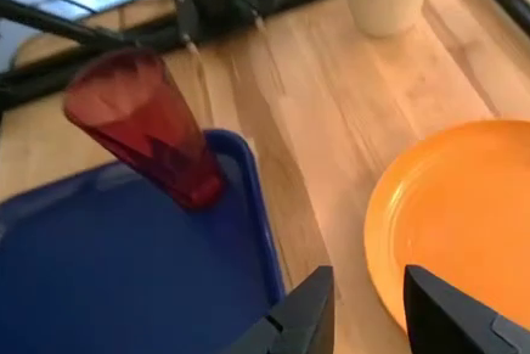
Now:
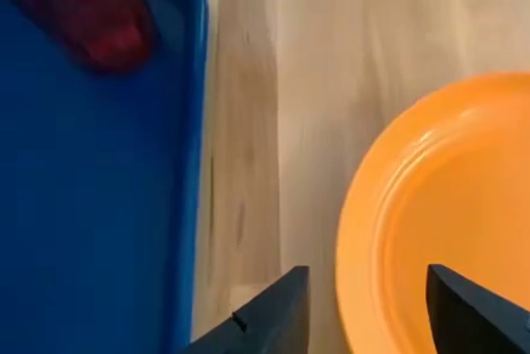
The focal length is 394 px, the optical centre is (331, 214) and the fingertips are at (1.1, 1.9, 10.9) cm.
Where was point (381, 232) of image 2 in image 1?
[393, 251]
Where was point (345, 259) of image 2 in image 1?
[374, 269]
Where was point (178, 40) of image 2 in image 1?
[237, 177]
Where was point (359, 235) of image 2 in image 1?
[379, 254]
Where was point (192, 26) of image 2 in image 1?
[246, 167]
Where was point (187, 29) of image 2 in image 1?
[243, 170]
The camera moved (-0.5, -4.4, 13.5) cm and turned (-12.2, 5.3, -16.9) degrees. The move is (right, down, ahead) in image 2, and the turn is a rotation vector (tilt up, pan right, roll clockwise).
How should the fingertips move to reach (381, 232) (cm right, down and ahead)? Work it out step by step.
Same point in image 1: (393, 251)
Lens distortion: small
With the camera's turn undone = (393, 251) rotated by (12.2, -5.3, 16.9) degrees = (355, 179)
Disparity in y = 179 - 232 = -53 px
Pixels from centre = 179 - 214 = -35 px
Depth = (focal length × move down - pixels from centre × move ahead) / disparity = (394 × (-4.4) - (-35) × 13.5) / (-53) = (-1733.6 - (-472.5)) / (-53) = -1261.1 / (-53) = 23.8 cm
Right of the camera = (x - centre x) × depth / focal length = (381 - 331) × 23.8 / 394 = 3.0 cm
Down from the camera = (y - centre y) × depth / focal length = (232 - 214) × 23.8 / 394 = 1.1 cm
From the fingertips = (right, down, depth) - fingertips = (3.0, 1.1, 23.8) - (1.1, 1.9, 10.9) = (1.9, -0.8, 12.9) cm
If I closed now, would that point be between the fingertips? no
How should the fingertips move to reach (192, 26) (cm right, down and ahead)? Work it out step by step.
Same point in image 1: (246, 167)
Lens distortion: small
With the camera's turn undone = (246, 167) rotated by (12.2, -5.3, 16.9) degrees = (233, 46)
Disparity in x = 233 - 192 = 41 px
Pixels from centre = 233 - 331 = -98 px
Depth = (focal length × move right - pixels from centre × move ahead) / disparity = (394 × (-0.5) - (-98) × 13.5) / 41 = (-197 - (-1323)) / 41 = 1126 / 41 = 27.5 cm
Right of the camera ≈ -9.8 cm
Down from the camera ≈ -13.3 cm
From the fingertips = (right, down, depth) - fingertips = (-9.8, -13.3, 27.5) - (1.1, 1.9, 10.9) = (-10.9, -15.2, 16.6) cm
If I closed now, would that point be between the fingertips? no
